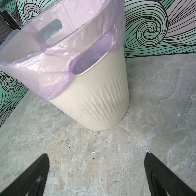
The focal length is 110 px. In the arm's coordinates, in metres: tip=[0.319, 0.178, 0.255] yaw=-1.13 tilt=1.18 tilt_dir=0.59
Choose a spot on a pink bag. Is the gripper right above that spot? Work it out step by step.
Pink bag: at (53, 68)
Spot straight below the gripper: (129, 181)
Error right in the image ≈ -0.048 m
Error up in the image ≈ 0.104 m
Image right, in the arm's axes = (cos(yaw), sin(yaw)) = (cos(-1.13), sin(-1.13)) = (0.427, -0.904)
Image up, in the arm's axes = (-sin(yaw), cos(yaw)) = (0.904, 0.427)
Move = error right × image right + error up × image up = -0.048 × (0.427, -0.904) + 0.104 × (0.904, 0.427) = (0.074, 0.088) m
Target = tip + move = (0.319, 0.178) + (0.074, 0.088) = (0.393, 0.266) m
Length of the move = √(0.074² + 0.088²) = 0.115 m
Lined up (within 0.02 m)? 0.115 ≥ 0.02, so no
